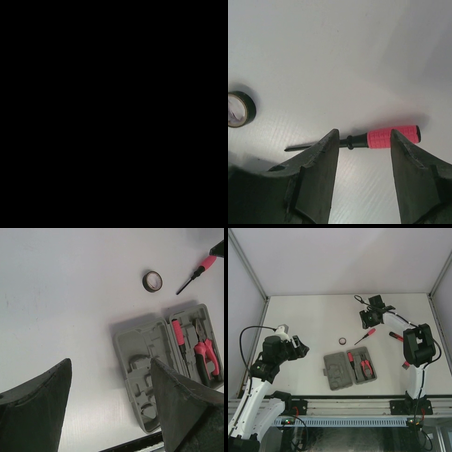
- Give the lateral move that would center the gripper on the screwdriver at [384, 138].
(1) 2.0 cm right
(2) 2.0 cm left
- 1
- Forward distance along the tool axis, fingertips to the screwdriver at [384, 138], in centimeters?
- 1.7 cm
